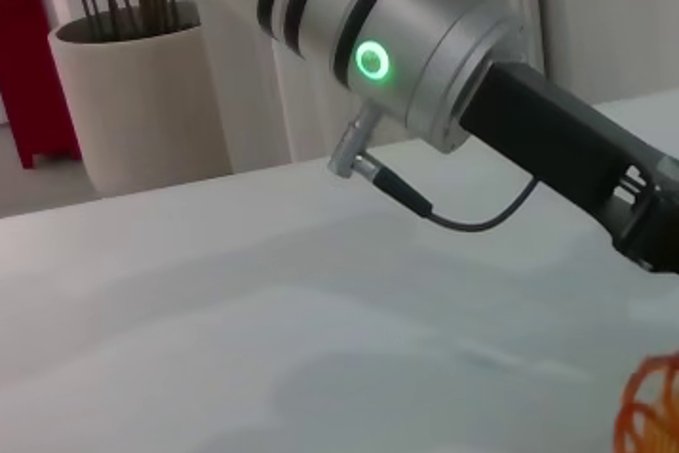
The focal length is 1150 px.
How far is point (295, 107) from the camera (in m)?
2.141
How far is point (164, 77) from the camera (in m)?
2.135
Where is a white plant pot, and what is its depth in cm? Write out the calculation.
Position in the image: (143, 99)
Edges: (71, 115), (212, 83)
Span in pixels = sqrt((212 - 71)^2 + (115 - 83)^2) = 145 px
Real span: about 26.6 cm
Depth = focal length * real span / span in pixels = 1150 * 26.6 / 145 = 211.0 cm
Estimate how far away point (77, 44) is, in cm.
206.3
